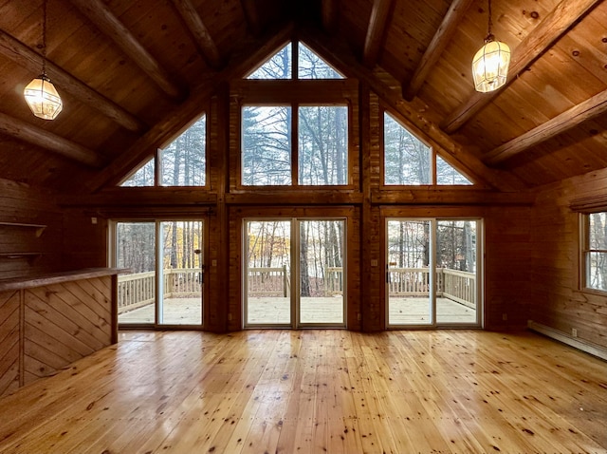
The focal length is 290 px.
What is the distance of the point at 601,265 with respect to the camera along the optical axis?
4.08 meters

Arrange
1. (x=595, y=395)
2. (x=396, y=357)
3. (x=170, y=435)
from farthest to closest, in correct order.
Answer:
(x=396, y=357) > (x=595, y=395) > (x=170, y=435)

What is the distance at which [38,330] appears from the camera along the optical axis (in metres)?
3.40

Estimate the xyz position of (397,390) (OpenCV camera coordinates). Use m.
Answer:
(0.98, 1.69, 3.04)

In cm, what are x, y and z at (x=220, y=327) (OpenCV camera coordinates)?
(-144, 174, 510)

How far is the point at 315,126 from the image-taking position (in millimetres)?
5371

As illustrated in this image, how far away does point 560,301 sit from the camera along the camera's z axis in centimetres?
460

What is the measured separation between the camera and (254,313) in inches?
211

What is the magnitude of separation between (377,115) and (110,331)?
18.4ft

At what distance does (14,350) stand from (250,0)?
5.47 m

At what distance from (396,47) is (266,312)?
16.1ft

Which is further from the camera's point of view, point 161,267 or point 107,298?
point 161,267

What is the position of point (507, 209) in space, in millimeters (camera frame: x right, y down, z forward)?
(3590, -308, 5164)

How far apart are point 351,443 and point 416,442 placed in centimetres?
51

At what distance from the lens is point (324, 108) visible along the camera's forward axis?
538 cm

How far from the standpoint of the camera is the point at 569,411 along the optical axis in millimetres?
2666

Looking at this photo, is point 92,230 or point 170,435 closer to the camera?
point 170,435

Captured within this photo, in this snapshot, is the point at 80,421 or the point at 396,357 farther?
the point at 396,357

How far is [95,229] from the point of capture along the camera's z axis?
209 inches

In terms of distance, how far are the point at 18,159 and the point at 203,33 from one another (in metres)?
3.26

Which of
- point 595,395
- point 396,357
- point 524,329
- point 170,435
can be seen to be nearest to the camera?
point 170,435

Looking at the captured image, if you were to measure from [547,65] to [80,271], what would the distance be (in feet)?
21.2

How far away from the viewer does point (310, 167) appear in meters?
5.32
